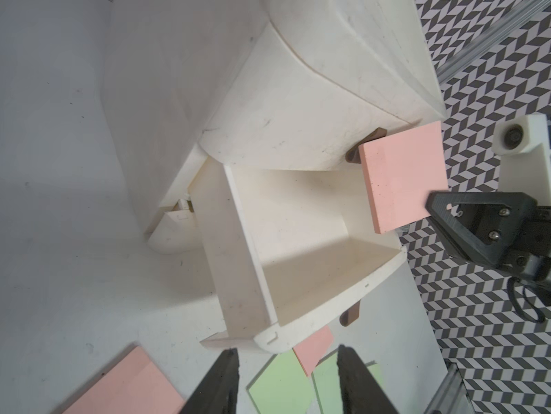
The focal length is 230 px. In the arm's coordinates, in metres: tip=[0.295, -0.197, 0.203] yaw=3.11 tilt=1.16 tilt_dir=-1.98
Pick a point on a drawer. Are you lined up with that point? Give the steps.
Drawer: pixel (299, 256)
Where the gripper would land if lowered vertically: (152, 365)
Gap right in the image ≈ 0.118 m
Gap up in the image ≈ 0.109 m
Image right, in the arm's axes = (cos(yaw), sin(yaw)) = (cos(3.11), sin(3.11)) = (-1.000, 0.032)
Image up, in the arm's axes = (-sin(yaw), cos(yaw)) = (-0.032, -1.000)
Move = gap right × image right + gap up × image up = 0.118 × (-1.000, 0.032) + 0.109 × (-0.032, -1.000) = (-0.121, -0.105) m
Target = tip + move = (0.295, -0.197) + (-0.121, -0.105) = (0.174, -0.302) m
Distance to move = √((-0.121)² + (-0.105)²) = 0.160 m
Lined up (within 0.02 m)? 0.160 ≥ 0.02, so no
